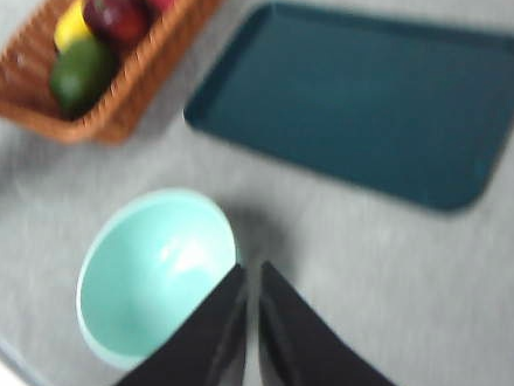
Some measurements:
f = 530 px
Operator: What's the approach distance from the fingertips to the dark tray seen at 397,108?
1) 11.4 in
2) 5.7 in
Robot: 1
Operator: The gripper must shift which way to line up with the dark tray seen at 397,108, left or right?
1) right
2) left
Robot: 1
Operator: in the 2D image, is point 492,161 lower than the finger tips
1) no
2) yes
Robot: 1
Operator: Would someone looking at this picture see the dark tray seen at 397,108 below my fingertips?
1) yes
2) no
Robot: 2
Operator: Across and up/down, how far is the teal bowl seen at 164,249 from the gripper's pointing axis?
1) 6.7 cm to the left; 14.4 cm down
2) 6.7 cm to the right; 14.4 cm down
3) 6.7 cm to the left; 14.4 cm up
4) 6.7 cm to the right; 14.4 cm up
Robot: 1
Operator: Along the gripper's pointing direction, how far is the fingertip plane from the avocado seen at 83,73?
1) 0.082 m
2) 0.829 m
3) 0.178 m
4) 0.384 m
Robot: 4
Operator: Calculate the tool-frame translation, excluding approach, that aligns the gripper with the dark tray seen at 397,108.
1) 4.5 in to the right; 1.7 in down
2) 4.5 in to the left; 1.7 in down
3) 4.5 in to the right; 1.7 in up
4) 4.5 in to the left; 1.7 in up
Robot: 1
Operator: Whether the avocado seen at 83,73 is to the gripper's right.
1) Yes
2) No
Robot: 2
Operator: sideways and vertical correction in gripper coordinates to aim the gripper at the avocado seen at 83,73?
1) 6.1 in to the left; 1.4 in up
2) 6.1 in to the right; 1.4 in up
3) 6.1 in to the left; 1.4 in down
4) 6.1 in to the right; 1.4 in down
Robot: 3
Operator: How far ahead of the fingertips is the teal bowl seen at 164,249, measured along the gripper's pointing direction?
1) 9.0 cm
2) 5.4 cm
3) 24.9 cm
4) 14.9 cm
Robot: 3
